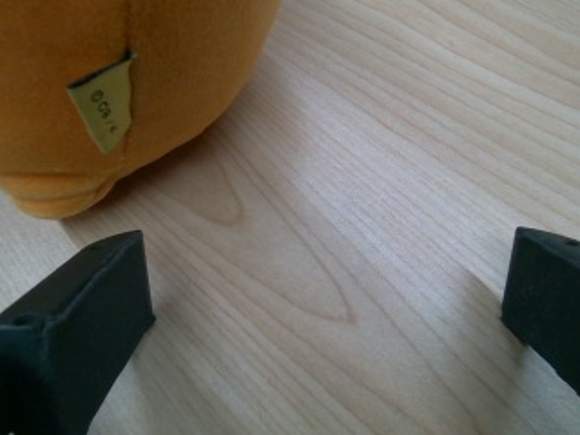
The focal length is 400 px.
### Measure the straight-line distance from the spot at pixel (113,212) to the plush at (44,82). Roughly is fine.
0.05 metres

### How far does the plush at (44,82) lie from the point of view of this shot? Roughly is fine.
0.06 metres

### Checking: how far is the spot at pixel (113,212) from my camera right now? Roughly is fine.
0.11 metres

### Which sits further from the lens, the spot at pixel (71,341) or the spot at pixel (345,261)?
the spot at pixel (345,261)

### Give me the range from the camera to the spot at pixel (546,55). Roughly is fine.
0.14 metres

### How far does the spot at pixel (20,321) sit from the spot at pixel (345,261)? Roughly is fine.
0.07 metres

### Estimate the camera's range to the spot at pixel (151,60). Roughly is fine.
0.07 metres

